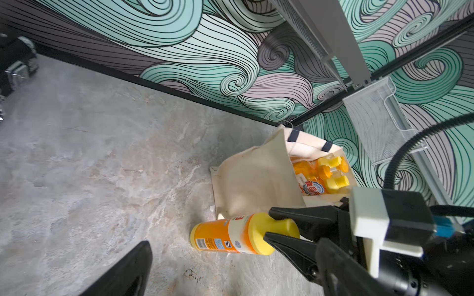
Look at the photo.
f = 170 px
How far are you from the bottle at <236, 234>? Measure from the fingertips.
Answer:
The fingertips are 0.181 meters from the bottle at <236, 234>.
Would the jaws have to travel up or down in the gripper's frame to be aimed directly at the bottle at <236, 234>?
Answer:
To aim directly at the bottle at <236, 234>, the end effector must shift, in its own frame, down.
